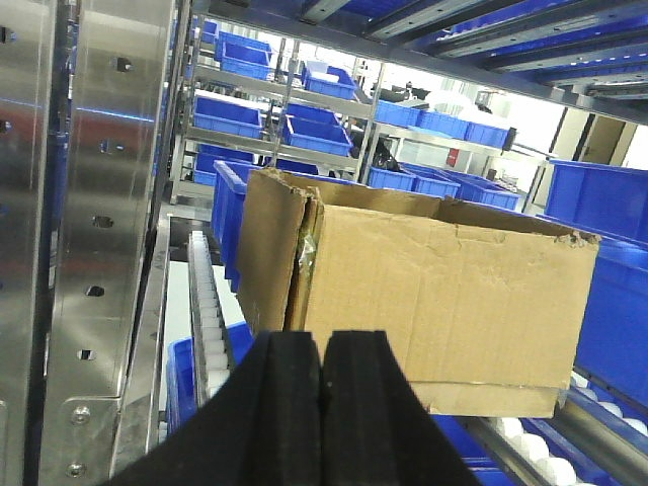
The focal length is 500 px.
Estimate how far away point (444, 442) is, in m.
0.078
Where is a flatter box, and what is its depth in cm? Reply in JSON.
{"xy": [476, 289], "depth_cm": 48.3}
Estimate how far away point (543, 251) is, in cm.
49.8
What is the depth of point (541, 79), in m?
1.058
